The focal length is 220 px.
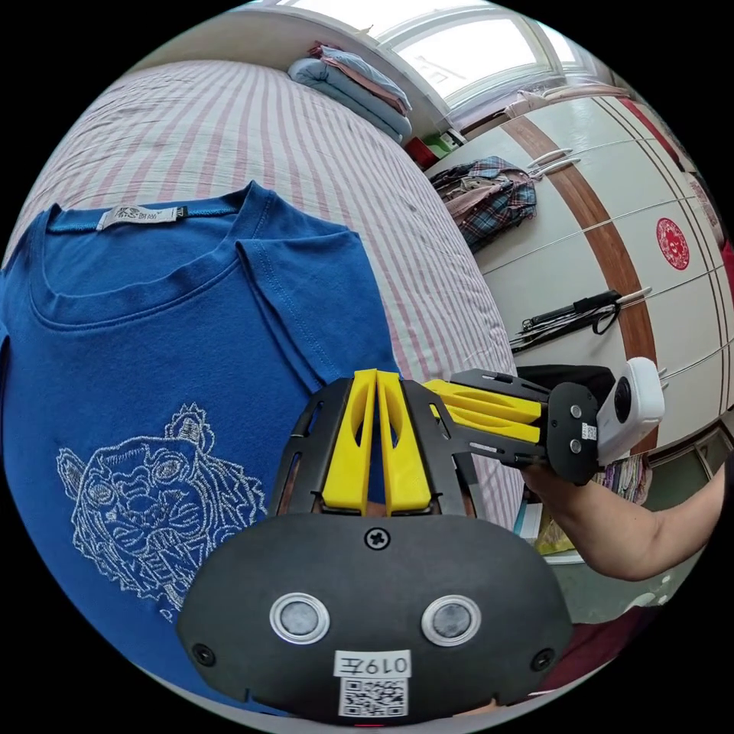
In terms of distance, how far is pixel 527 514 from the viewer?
1.232 meters

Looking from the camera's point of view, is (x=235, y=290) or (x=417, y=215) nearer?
(x=235, y=290)

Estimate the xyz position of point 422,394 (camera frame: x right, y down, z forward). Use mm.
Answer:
(26, 11, 103)

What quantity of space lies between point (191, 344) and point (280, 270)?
0.092 meters

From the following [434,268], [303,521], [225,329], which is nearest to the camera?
[303,521]

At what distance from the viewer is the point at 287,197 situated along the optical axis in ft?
0.620

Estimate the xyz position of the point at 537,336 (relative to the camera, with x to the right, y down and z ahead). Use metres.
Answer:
(1.016, -0.209, 1.049)

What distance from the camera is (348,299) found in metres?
0.195

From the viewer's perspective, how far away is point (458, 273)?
1.582 feet

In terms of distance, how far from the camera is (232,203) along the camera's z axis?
0.138 meters

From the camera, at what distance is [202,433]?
99 millimetres

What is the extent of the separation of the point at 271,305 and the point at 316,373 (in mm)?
61

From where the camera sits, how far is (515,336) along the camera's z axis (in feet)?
3.789

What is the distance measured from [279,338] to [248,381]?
39 millimetres

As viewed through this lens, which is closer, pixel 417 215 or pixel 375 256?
pixel 375 256

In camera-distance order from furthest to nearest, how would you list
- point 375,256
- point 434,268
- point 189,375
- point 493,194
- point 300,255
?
1. point 493,194
2. point 434,268
3. point 375,256
4. point 300,255
5. point 189,375

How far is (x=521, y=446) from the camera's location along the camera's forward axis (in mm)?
113

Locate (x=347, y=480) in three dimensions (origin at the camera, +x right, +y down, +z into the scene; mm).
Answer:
(-7, 37, 67)

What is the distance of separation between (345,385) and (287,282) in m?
0.109

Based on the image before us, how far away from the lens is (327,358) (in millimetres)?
167

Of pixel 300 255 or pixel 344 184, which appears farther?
pixel 344 184

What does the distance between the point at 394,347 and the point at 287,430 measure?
0.152 meters

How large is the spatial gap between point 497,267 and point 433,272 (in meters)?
1.121
